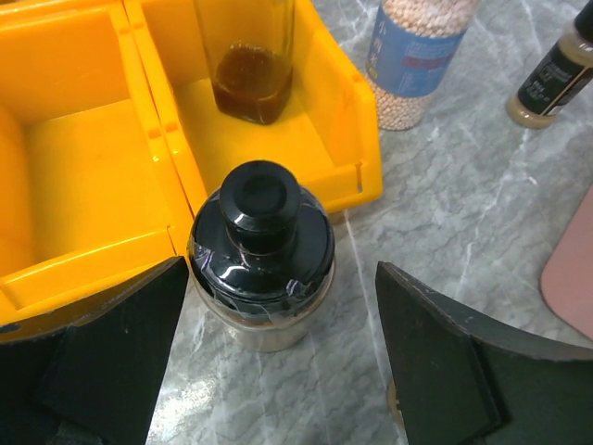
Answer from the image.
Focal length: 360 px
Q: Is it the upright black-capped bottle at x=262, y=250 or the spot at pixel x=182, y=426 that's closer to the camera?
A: upright black-capped bottle at x=262, y=250
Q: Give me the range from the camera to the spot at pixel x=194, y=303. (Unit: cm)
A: 23.5
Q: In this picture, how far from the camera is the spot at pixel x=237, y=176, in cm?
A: 11.1
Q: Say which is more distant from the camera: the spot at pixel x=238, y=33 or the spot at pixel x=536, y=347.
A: spot at pixel x=238, y=33
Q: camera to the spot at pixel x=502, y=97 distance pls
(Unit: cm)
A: 32.3
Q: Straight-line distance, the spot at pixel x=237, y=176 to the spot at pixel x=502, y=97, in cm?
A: 31.0
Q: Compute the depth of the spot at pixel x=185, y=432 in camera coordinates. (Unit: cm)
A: 20.4
